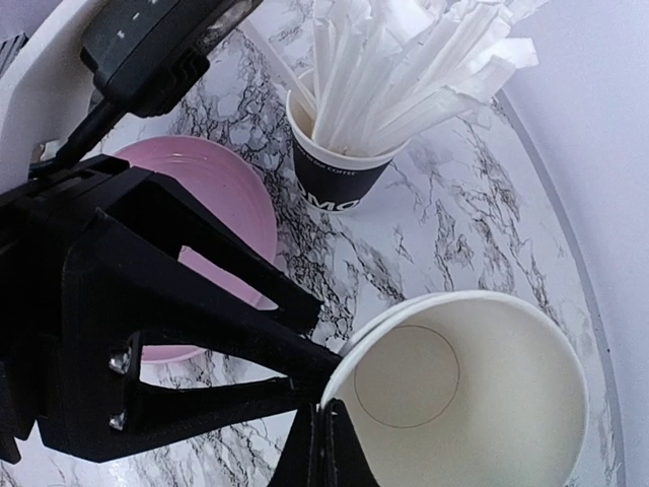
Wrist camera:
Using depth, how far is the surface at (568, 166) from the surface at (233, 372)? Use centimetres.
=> It comes to 43.4 centimetres.
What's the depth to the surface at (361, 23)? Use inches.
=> Looks like 4.0 inches.
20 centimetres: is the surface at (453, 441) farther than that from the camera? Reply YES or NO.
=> NO
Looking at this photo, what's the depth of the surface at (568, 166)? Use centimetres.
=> I'd estimate 34.9 centimetres.
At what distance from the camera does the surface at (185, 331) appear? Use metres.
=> Looks like 0.070 metres.
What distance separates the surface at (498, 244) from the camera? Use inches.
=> 12.7 inches.
